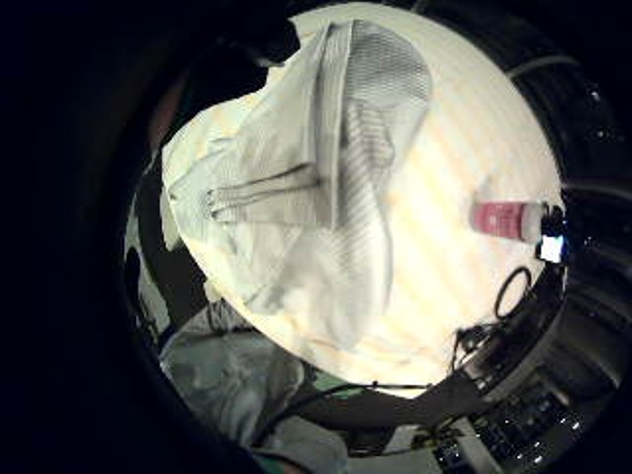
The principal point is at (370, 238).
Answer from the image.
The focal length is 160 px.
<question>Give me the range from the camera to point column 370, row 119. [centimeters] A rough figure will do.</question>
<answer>17 centimeters</answer>
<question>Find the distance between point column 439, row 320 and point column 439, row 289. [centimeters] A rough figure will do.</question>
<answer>8 centimeters</answer>
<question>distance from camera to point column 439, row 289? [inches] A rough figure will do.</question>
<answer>10 inches</answer>
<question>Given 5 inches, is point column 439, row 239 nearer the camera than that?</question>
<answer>nope</answer>
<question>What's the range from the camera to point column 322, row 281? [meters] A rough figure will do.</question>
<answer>0.21 meters</answer>
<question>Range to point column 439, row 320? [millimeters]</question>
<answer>285 millimeters</answer>
